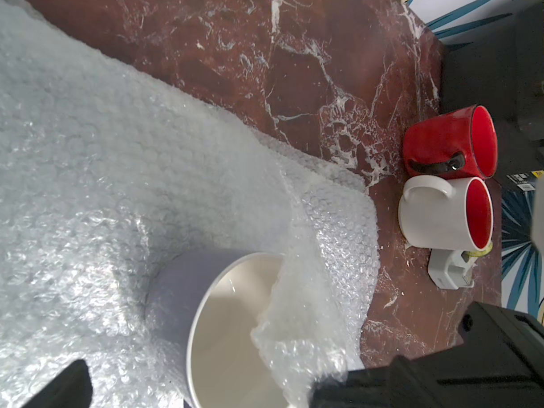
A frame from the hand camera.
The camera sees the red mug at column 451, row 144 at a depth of 366 millimeters.
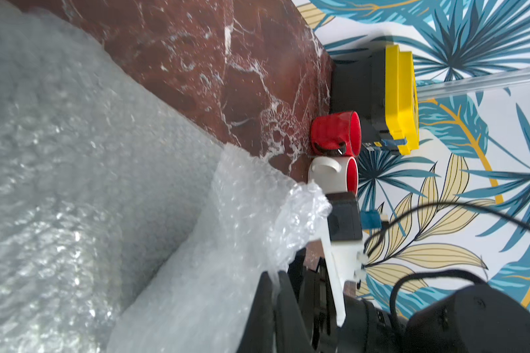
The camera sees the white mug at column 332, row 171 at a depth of 424 millimeters.
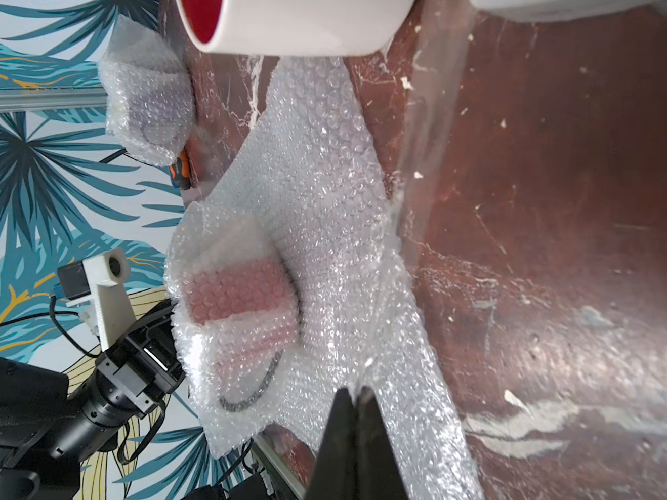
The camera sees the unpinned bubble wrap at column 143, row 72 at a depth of 439 millimeters.
